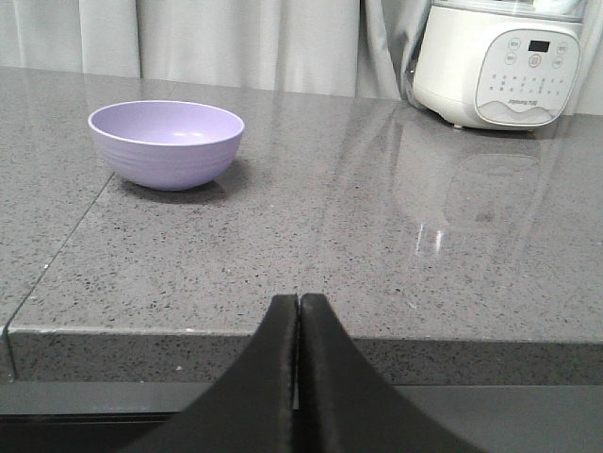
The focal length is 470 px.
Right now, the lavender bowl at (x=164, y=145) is 28.1 cm from the gripper tips.
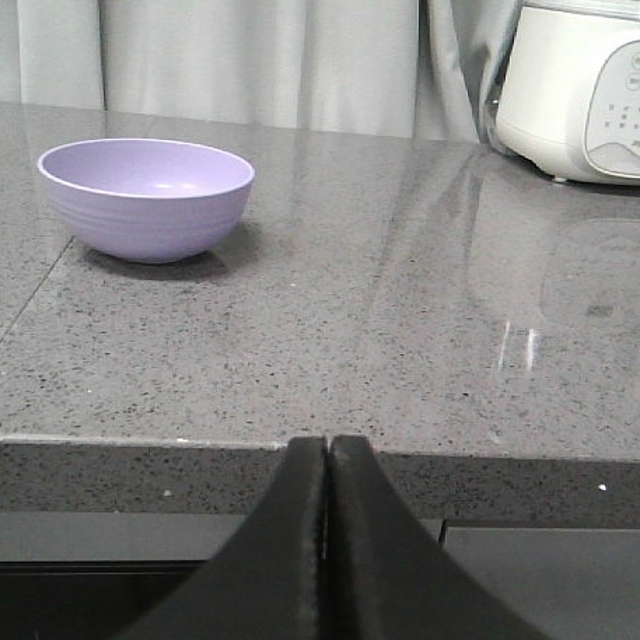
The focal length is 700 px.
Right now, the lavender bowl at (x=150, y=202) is 31.0 cm from the gripper tips.
